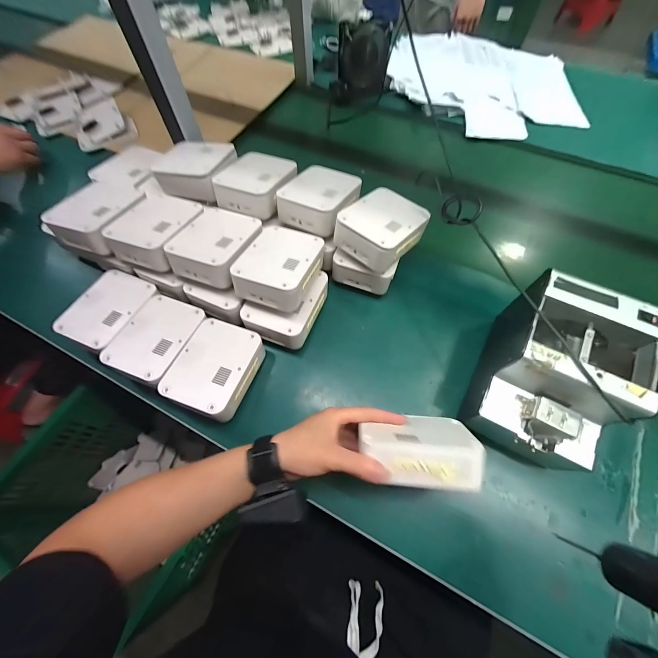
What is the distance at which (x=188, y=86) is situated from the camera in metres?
0.704

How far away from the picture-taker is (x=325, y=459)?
316 mm

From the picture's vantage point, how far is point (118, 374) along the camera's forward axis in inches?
17.11

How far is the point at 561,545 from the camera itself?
0.357 m

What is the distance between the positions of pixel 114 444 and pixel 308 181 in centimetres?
101.4

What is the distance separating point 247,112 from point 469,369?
2.583ft

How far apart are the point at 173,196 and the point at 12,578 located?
497 millimetres

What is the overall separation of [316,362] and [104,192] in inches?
17.58

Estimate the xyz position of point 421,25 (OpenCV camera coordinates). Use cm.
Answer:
(35.6, -117.2, 116.2)

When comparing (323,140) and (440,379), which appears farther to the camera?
(323,140)

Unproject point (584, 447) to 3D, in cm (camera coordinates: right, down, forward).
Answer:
(28.1, 13.0, 33.1)

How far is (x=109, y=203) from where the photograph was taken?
0.476 m

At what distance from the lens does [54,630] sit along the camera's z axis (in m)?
0.266

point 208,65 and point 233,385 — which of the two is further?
point 208,65

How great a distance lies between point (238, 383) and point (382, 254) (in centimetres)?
26.6

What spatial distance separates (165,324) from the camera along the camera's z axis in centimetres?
44.6

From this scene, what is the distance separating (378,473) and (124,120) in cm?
88.9

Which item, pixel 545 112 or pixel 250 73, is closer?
pixel 545 112

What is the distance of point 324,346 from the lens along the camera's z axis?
0.479 metres

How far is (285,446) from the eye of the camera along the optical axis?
13.04 inches

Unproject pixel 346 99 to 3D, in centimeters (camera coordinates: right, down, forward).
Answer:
(4.3, -57.2, 75.1)

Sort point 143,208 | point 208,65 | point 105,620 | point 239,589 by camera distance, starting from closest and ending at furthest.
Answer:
point 105,620, point 239,589, point 143,208, point 208,65

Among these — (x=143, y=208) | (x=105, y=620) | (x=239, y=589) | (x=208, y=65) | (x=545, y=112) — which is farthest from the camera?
(x=208, y=65)
